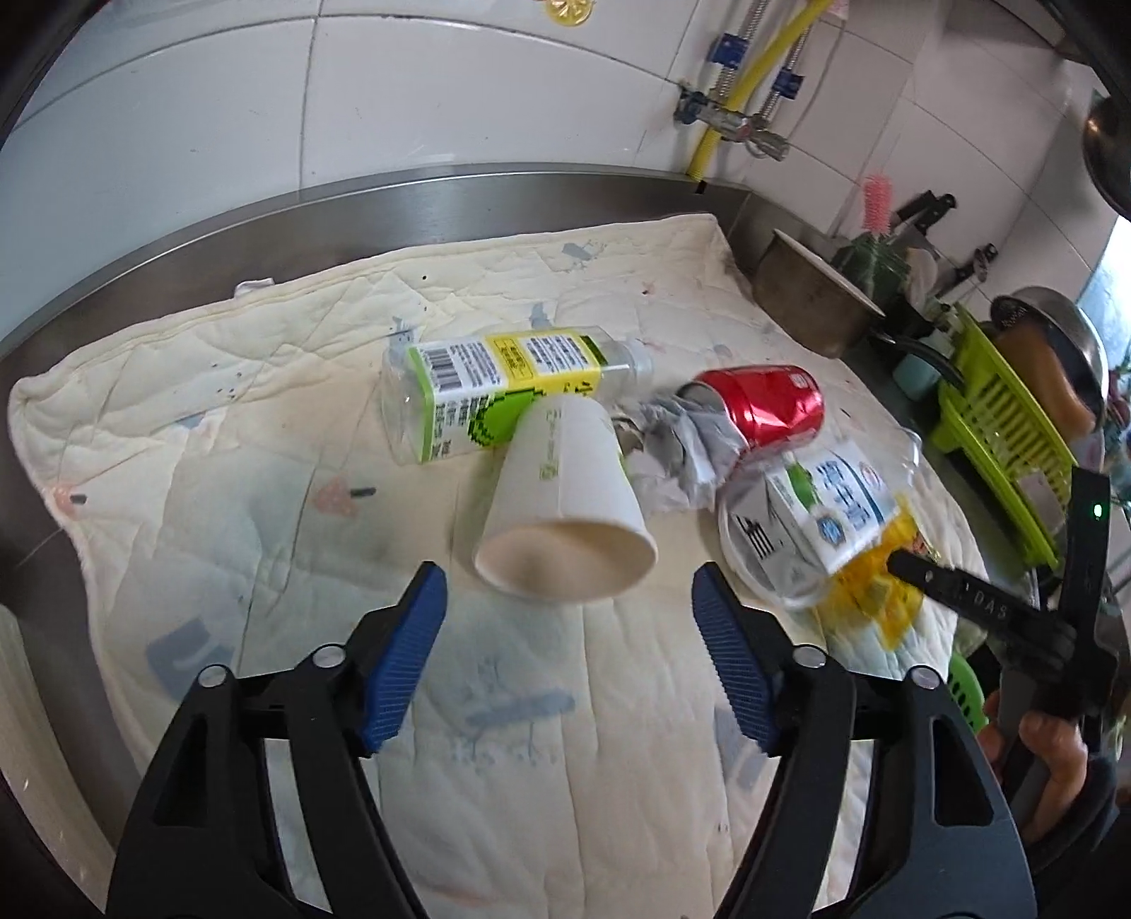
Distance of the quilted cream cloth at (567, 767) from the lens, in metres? 0.150 metres
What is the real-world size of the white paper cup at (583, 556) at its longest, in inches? 3.6 inches
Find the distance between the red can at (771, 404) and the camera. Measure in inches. 9.9 inches
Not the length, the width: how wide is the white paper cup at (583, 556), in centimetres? 6.2 centimetres
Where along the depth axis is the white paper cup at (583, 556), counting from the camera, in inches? 8.0 inches
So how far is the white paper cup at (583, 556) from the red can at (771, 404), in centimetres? 15.3 centimetres
